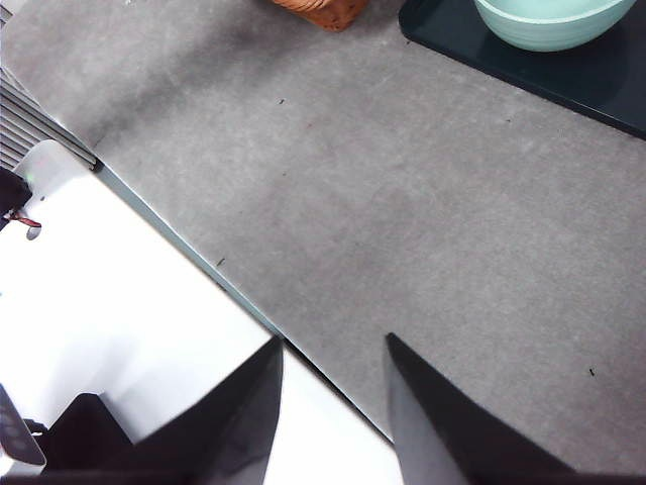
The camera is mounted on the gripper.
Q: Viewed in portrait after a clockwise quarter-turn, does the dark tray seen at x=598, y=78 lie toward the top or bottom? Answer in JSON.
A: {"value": "bottom"}
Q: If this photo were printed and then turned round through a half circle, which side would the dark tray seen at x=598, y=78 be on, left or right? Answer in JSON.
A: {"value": "left"}
